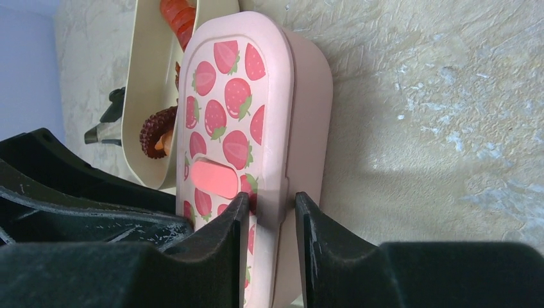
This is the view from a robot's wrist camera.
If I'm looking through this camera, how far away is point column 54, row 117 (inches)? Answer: 24.6 in
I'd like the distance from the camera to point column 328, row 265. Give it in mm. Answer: 63 mm
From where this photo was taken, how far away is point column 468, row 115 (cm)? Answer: 12.7 cm
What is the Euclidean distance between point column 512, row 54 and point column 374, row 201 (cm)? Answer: 9.1 cm
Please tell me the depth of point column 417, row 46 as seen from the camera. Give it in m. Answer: 0.139 m
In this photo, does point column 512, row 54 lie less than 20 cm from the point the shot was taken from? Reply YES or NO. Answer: YES
